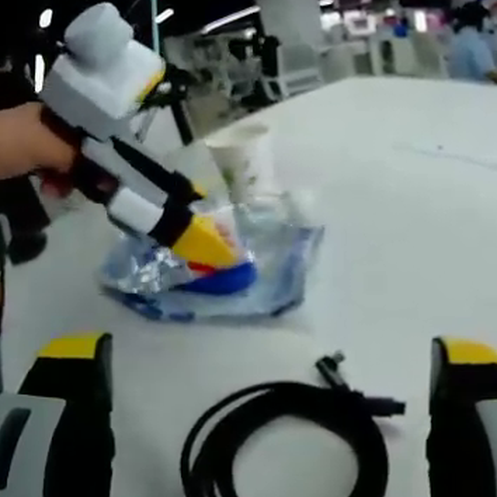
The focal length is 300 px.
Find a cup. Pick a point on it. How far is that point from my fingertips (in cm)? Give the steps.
Where the fingertips would meet: at (290, 329), depth ~ 12.8 cm
Cup: at (242, 148), depth ~ 30.3 cm
Forward = object depth - fingertip depth = 30.3 - 12.8 = 17.5 cm
Right of the fingertips ~ -3.6 cm
Down from the fingertips ~ -11.7 cm
Total distance = sqrt(forward**2 + right**2 + down**2) = sqrt(17.5**2 + (-3.6)**2 + (-11.7)**2) = 21.4 cm
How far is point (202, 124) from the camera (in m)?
4.134
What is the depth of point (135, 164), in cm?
21.9
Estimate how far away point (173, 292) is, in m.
0.239
